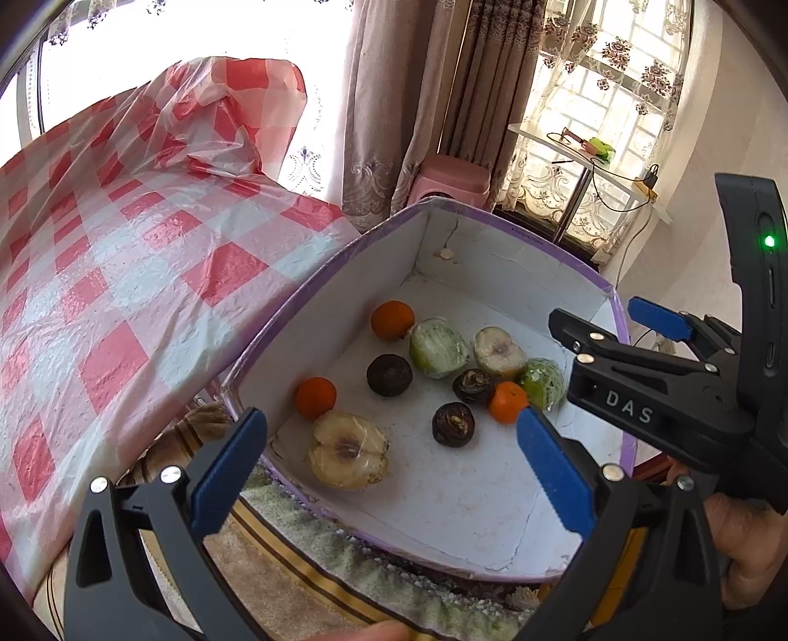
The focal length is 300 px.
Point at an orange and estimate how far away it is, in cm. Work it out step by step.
Location: (315, 395)
Endpoints: (304, 380), (325, 412)
Size in the image = sqrt((325 - 304)^2 + (412 - 380)^2) = 38 px
Actual size: about 3.1 cm
Distance from the camera = focal length * actual size / size in the image = 300 * 3.1 / 38 = 24.5 cm
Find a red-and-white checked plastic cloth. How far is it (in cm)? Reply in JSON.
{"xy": [151, 245], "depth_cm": 21.1}
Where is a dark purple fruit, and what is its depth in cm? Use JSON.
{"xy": [452, 421], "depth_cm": 24.7}
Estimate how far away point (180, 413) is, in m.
0.141
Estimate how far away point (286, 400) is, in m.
0.231
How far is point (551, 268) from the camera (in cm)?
31.3
